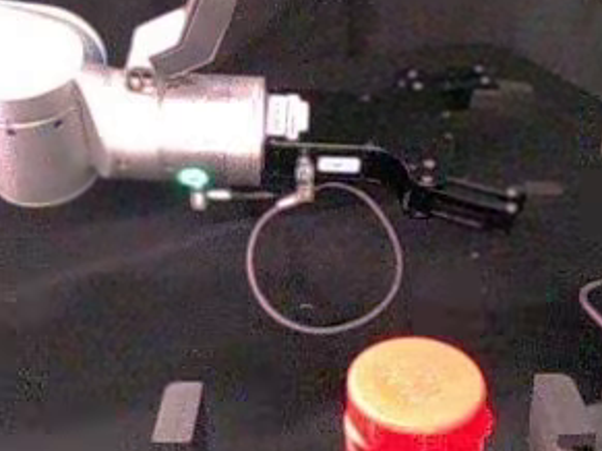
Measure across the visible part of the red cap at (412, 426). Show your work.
Physical size ≈ 3.0 cm
Edges: (344, 426), (491, 426)
Size in pixels = 491 - 344 = 147 px
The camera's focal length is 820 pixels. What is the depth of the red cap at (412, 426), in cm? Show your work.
Depth = focal length × physical size / size in pixels = 820 × 3.0 / 147 = 16.7 cm
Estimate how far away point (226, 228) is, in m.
0.548
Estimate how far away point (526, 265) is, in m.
0.501
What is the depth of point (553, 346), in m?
0.433
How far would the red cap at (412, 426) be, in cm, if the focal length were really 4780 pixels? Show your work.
Depth = focal length × physical size / size in pixels = 4780 × 3.0 / 147 = 97.6 cm
